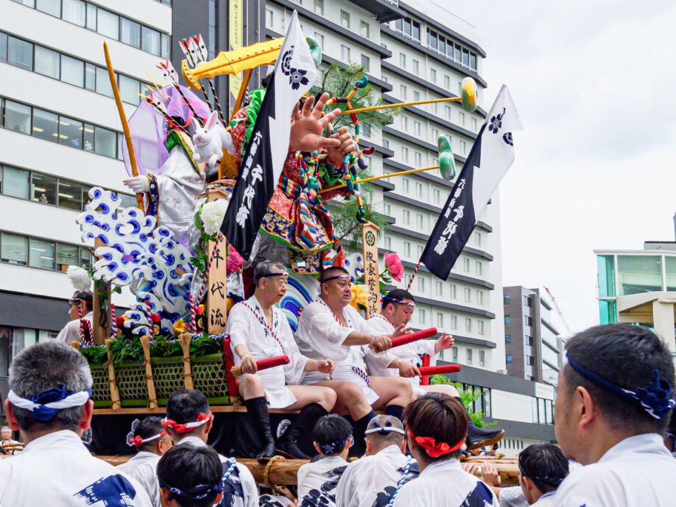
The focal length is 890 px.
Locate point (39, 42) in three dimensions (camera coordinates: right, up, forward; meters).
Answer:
(-7.78, 5.50, 23.04)

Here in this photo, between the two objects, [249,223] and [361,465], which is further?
[249,223]

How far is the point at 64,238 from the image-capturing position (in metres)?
23.4

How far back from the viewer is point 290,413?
6.86 metres

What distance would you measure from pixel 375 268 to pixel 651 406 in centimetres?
689

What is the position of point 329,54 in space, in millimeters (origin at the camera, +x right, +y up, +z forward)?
(-379, 9222, 41061)

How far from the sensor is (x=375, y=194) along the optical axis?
138ft

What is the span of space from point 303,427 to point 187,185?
2.72 meters

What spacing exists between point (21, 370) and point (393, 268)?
21.0 ft

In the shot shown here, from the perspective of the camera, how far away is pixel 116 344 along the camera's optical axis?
7.67 meters

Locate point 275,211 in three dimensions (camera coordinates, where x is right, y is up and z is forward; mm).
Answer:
(-531, 360, 7538)

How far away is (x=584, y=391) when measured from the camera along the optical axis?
2000 mm

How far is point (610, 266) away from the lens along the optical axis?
3098 centimetres

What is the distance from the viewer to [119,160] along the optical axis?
2488 centimetres

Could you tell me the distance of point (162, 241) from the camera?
802cm

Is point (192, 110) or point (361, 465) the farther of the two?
point (192, 110)

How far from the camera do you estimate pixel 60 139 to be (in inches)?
925

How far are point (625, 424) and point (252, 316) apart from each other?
499cm

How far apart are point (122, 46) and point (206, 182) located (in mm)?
17878

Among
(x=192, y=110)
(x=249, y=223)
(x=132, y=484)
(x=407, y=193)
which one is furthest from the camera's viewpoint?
(x=407, y=193)

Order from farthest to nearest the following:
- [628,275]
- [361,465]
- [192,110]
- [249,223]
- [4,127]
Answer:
[628,275]
[4,127]
[192,110]
[249,223]
[361,465]

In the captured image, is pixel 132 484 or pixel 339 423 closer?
pixel 132 484

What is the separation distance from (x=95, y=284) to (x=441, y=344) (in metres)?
3.26
